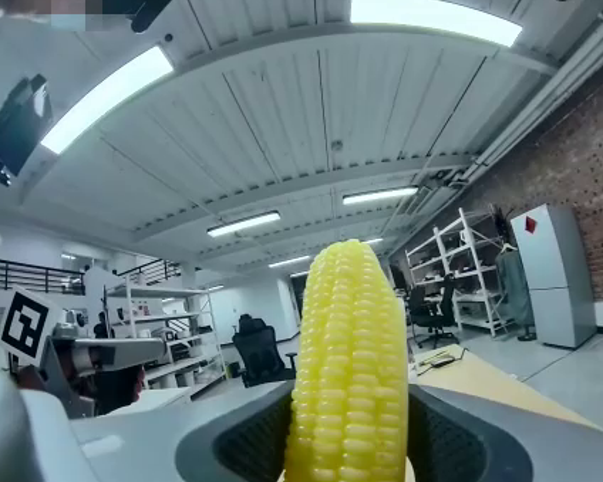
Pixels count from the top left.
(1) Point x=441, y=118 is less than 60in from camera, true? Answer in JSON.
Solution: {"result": false}
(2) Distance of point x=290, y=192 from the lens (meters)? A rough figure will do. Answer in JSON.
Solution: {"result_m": 3.00}
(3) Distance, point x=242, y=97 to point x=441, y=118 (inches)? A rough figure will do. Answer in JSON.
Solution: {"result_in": 84}
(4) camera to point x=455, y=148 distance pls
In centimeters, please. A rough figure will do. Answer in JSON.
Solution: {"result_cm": 257}
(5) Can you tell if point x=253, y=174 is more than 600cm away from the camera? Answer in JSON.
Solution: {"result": false}
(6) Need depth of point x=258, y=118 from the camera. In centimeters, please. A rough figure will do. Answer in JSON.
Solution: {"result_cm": 201}
